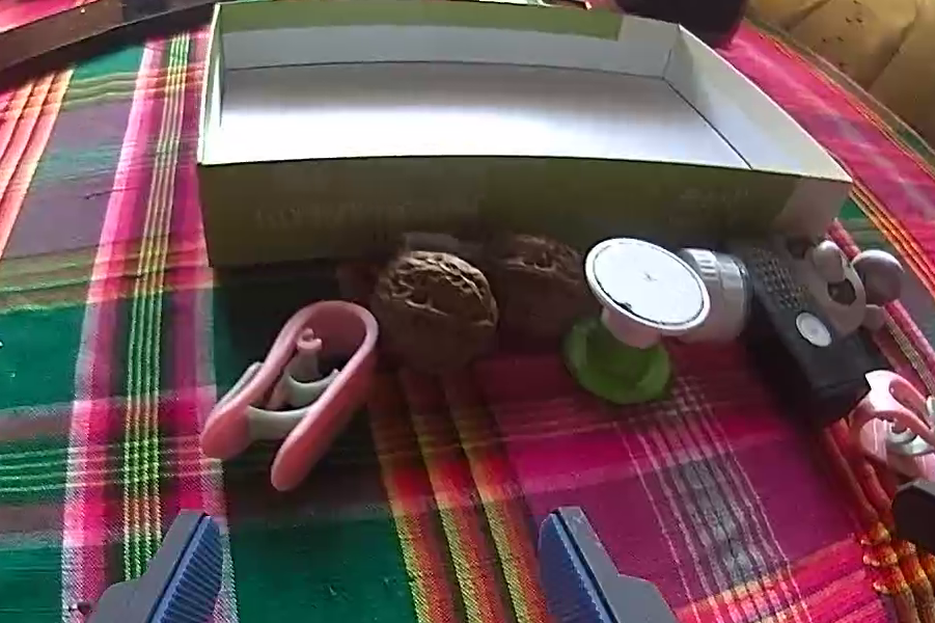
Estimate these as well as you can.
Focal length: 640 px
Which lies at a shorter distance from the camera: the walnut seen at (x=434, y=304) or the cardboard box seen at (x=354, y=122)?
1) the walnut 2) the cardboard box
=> 1
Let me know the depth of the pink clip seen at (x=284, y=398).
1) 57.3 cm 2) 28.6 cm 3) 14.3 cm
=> 3
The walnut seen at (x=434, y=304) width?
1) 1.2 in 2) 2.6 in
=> 1
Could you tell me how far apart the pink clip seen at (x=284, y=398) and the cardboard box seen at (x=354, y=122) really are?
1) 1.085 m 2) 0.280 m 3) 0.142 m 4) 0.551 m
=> 3
